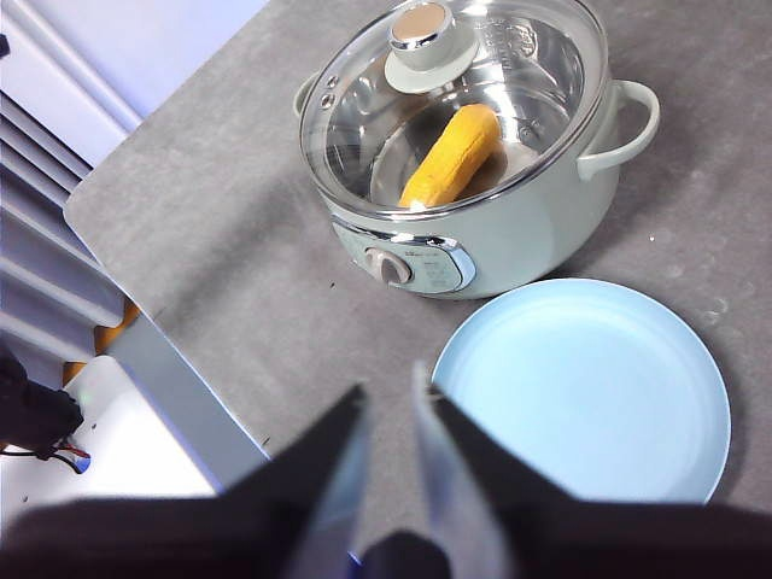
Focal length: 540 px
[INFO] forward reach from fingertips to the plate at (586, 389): 23 centimeters
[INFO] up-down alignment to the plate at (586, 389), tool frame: 14 centimeters down
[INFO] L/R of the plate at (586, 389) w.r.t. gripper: right
